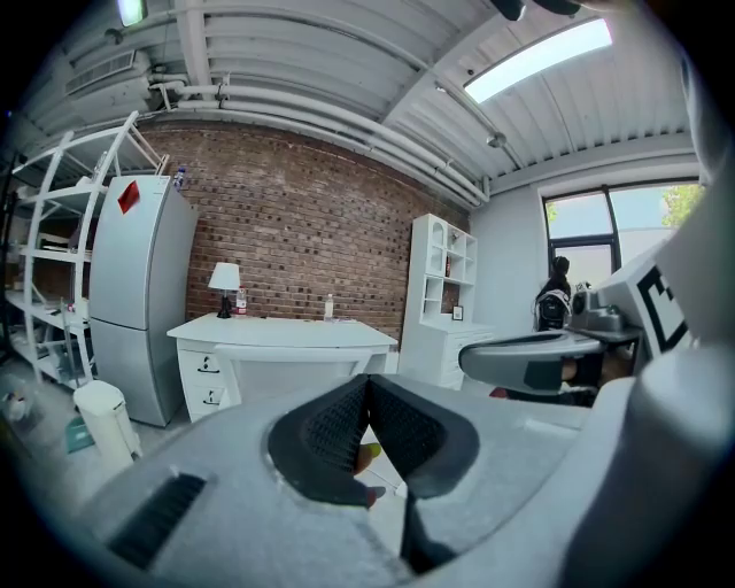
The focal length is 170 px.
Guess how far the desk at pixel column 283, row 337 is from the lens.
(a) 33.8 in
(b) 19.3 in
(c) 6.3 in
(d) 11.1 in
(a)

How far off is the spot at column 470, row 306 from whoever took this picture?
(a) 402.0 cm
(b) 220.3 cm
(b)

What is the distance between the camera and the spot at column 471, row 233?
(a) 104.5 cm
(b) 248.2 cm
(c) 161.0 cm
(b)

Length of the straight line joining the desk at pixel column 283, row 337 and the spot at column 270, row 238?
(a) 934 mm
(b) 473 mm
(a)

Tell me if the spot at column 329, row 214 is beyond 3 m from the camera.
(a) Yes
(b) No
(b)

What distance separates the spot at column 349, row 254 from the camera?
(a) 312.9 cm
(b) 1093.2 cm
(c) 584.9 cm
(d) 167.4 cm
(d)

